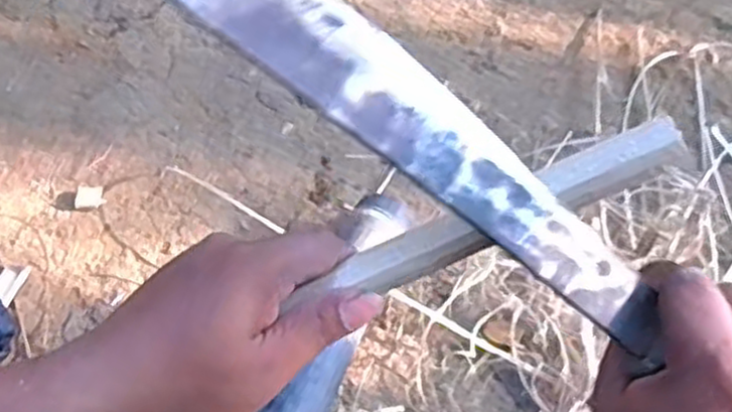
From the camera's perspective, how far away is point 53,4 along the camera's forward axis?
1526mm

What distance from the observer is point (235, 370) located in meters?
0.310

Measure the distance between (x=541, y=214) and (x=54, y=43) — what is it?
1372 mm

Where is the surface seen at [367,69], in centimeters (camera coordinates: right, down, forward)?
(-0.1, -5.0, 29.0)

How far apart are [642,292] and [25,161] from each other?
1.151m

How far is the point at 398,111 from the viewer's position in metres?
0.296

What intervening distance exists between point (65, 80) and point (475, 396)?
0.928 m

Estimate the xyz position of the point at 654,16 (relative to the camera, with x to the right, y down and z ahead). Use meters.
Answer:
(0.574, -0.377, 1.690)

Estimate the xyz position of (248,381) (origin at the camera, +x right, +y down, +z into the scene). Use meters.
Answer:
(-0.050, 0.074, 0.313)

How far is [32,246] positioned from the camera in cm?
114.1

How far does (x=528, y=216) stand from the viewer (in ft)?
1.040

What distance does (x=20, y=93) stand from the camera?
135.7cm

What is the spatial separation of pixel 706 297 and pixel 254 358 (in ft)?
0.599

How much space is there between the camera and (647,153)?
31.8 cm

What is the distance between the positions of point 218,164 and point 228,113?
12.9 centimetres

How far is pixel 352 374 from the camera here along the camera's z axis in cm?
105.4

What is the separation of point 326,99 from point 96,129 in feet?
3.705

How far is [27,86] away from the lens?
137.0cm
